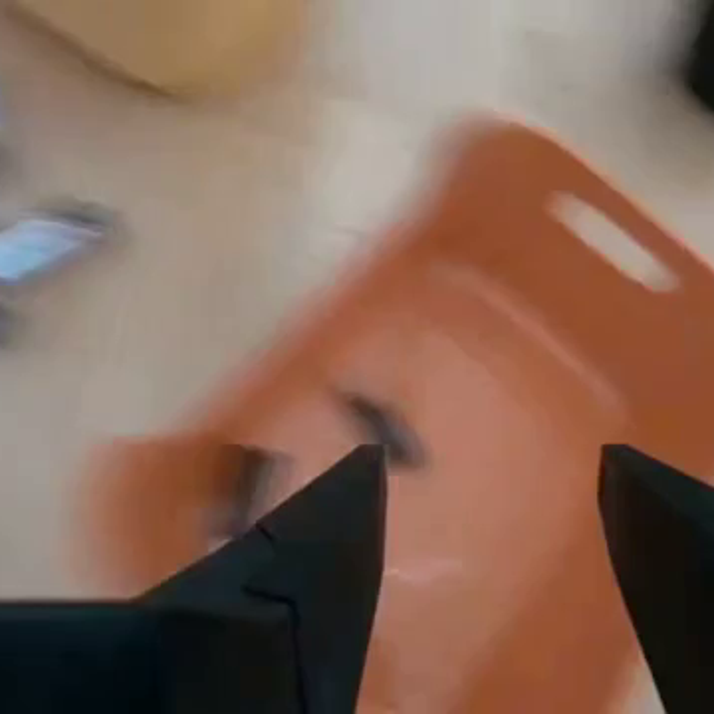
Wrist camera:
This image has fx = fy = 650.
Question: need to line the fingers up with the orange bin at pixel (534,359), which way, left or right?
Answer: I'd say right.

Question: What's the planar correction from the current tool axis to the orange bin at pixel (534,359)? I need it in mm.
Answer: It's 34 mm right and 43 mm down.

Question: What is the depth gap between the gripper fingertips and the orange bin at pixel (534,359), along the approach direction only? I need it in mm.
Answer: Still 168 mm.

